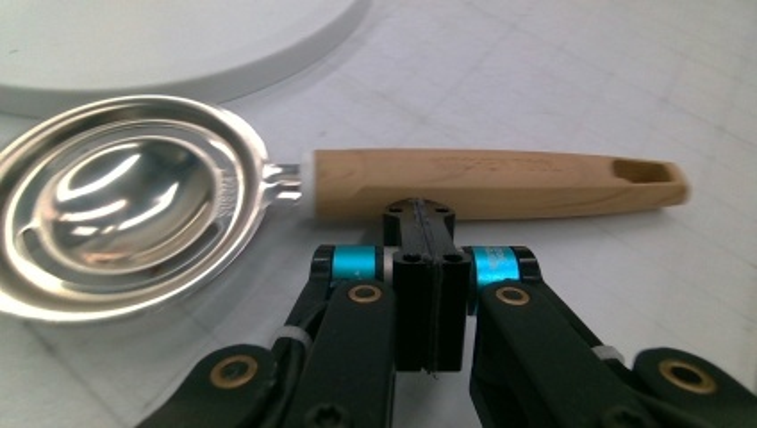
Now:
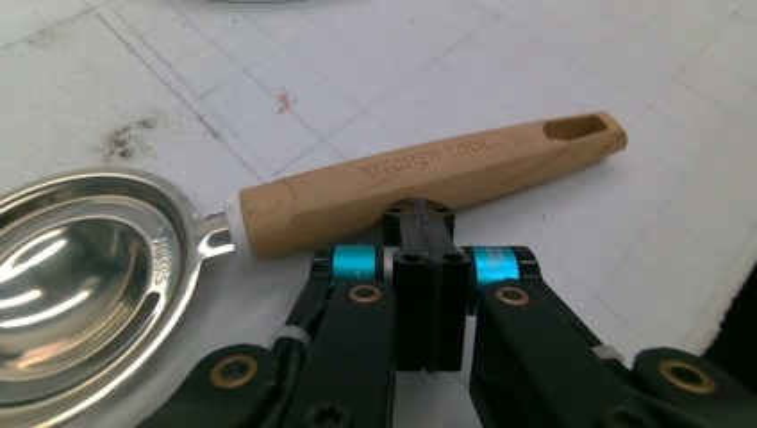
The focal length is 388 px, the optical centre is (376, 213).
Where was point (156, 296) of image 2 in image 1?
moved
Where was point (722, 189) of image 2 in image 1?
[695, 341]
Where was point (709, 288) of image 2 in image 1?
out of view
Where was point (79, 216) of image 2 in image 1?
moved
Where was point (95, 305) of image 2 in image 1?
moved
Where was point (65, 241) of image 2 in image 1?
moved
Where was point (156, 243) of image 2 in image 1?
moved
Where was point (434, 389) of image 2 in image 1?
moved
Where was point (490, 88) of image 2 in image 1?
hidden
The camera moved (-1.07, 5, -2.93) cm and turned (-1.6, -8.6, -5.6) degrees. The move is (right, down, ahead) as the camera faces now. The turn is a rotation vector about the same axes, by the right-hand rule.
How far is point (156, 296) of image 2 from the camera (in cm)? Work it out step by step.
In image 1: it moved, so can't triangulate
Depth by eye ≈ 10.4 cm
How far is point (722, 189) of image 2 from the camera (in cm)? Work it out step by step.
In image 1: (695, 341)
Lens distortion: small
With the camera's turn undone = (695, 341) rotated by (1.6, 8.6, 5.6) degrees = (786, 385)
Shift in y = 385 - 189 = 196 px
Pixels from centre = 385 - 213 = 172 px
Depth = (focal length * move down - pixels from centre * move ahead) / shift = (388 * 5 - 172 * (-2.93)) / 196 = (1940 - (-503.96)) / 196 = 2443.96 / 196 = 12.5 cm
